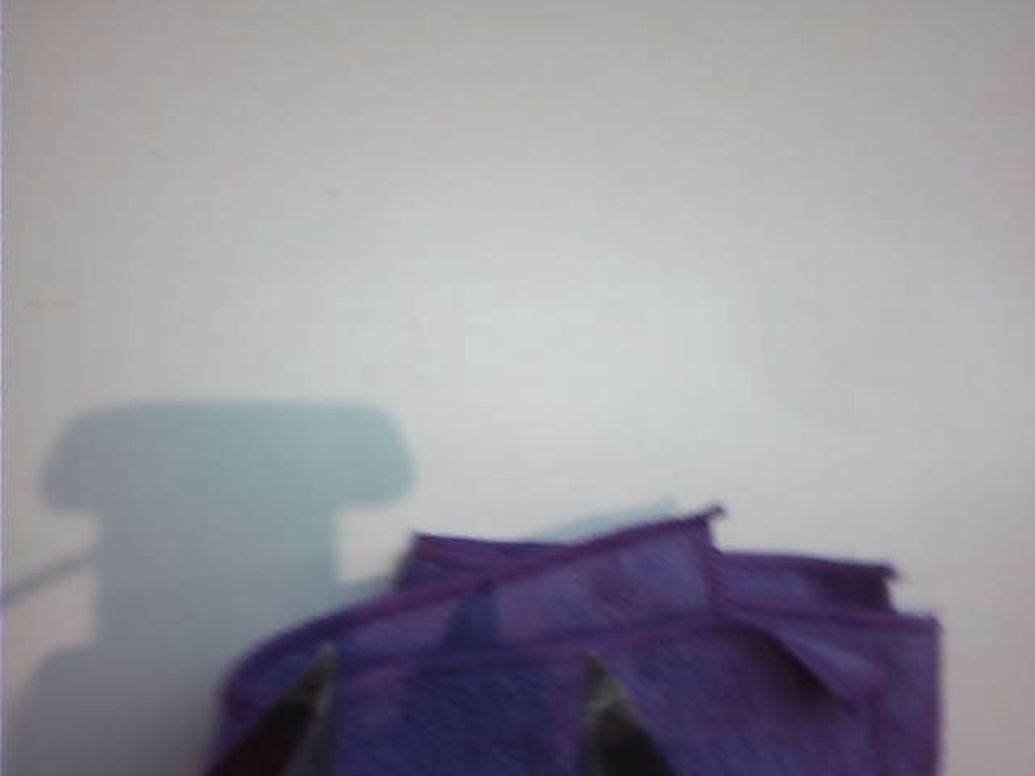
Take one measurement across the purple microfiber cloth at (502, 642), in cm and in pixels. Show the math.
Real size ≈ 17.1 cm
Opposite edges: (267, 642), (937, 642)
Size in pixels = 937 - 267 = 670 px
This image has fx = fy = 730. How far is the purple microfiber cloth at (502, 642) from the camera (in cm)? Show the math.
Depth = focal length * real size / size in pixels = 730 * 17.1 / 670 = 18.6 cm
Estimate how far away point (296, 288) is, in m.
0.20
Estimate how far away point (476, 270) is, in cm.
21.6
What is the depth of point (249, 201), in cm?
20.7
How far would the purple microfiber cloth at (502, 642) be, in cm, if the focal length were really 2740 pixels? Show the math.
Depth = focal length * real size / size in pixels = 2740 * 17.1 / 670 = 69.9 cm
